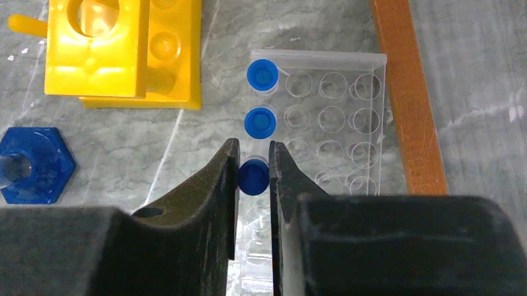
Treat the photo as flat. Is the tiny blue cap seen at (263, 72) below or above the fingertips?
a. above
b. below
a
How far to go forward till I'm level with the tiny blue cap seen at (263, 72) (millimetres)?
18 mm
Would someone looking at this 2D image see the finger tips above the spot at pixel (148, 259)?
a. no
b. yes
b
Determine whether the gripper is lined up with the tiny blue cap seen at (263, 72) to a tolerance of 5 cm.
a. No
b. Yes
b
